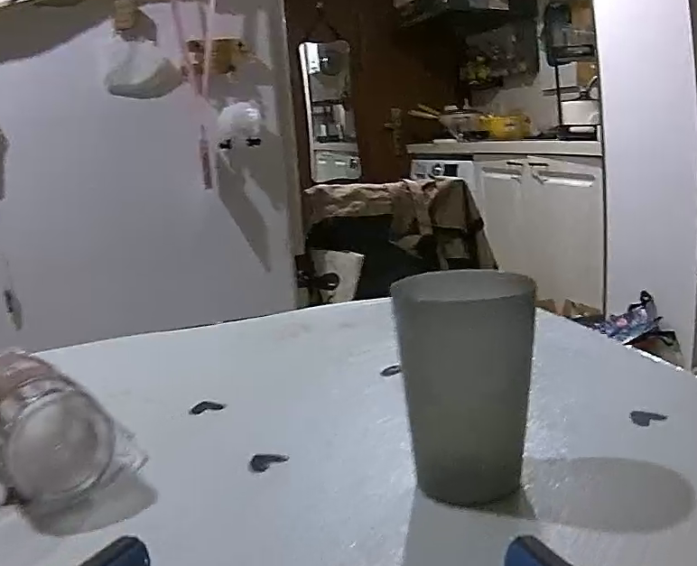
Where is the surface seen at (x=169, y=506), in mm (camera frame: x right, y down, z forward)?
(-104, 127, 363)

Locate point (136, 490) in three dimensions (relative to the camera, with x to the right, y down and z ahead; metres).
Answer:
(-0.130, 0.124, 0.382)

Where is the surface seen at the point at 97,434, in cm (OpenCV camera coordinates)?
(-15.2, 8.9, 38.0)

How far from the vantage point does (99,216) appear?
1274 mm

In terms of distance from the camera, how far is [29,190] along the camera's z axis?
4.025ft

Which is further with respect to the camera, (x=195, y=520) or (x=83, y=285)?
(x=83, y=285)

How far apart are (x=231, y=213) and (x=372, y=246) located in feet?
1.10

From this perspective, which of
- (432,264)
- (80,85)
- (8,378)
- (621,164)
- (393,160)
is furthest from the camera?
(393,160)

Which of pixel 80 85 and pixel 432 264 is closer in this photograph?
pixel 80 85

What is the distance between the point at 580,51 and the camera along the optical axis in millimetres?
2113

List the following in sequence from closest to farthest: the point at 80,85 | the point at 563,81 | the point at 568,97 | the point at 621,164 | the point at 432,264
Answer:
1. the point at 80,85
2. the point at 432,264
3. the point at 621,164
4. the point at 568,97
5. the point at 563,81

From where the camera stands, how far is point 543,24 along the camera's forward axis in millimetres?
2870

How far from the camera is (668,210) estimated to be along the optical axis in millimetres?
1726

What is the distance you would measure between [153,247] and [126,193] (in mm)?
124

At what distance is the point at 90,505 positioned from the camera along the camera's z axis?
14.42 inches

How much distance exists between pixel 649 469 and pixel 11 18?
1327 mm

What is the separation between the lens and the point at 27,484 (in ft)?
1.16

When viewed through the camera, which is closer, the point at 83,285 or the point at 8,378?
the point at 8,378

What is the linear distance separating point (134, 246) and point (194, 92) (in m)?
0.33

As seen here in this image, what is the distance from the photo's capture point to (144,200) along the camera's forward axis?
1296mm

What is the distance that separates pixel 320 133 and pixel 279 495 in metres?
3.46

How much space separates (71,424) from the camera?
368mm

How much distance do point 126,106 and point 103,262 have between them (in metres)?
0.32
